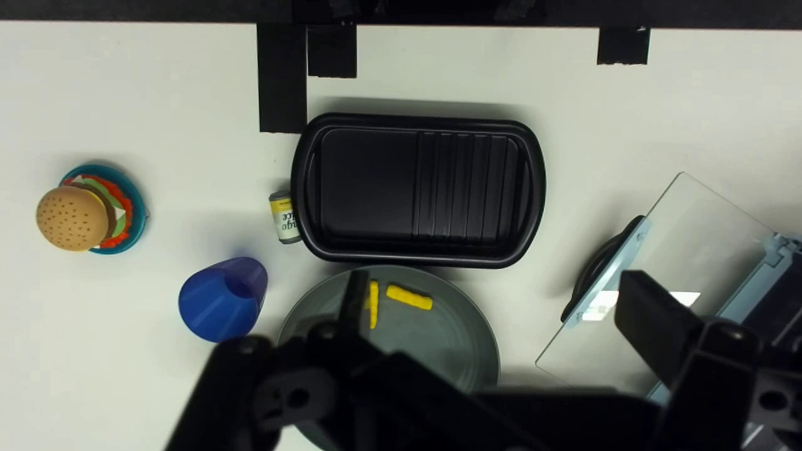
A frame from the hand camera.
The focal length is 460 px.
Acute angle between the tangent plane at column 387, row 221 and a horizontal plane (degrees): 1
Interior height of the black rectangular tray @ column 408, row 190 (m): 0.028
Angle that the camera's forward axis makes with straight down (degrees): 15
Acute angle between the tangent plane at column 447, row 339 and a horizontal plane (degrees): 1
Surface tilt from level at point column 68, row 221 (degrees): 9
